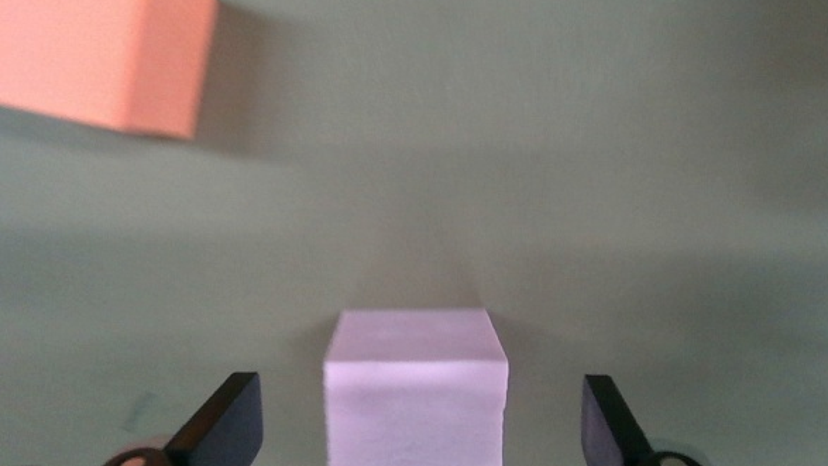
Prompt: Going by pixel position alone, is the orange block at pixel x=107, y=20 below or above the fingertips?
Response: Above

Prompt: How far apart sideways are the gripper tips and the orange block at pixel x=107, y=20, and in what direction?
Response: 9.4 cm left

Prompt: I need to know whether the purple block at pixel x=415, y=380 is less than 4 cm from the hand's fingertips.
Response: Yes

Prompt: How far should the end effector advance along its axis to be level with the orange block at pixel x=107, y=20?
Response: 0.9 cm

